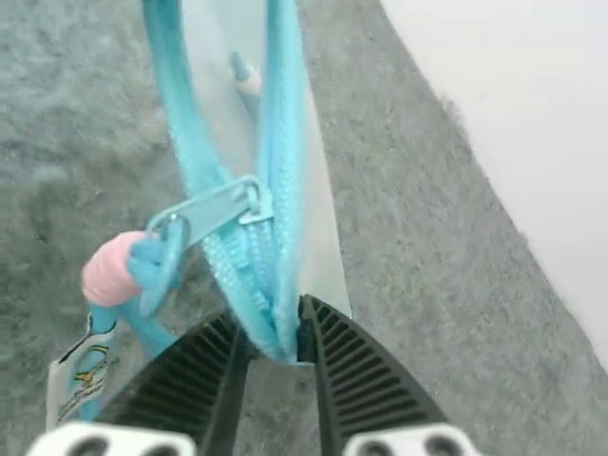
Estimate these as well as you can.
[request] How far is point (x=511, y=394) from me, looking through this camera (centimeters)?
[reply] 34.4
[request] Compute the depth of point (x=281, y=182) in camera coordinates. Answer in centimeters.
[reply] 10.2
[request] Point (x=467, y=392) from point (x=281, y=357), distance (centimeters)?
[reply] 25.7
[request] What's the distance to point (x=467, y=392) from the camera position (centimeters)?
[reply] 32.1
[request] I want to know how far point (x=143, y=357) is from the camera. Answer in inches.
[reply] 8.8
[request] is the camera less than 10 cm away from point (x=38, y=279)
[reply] no
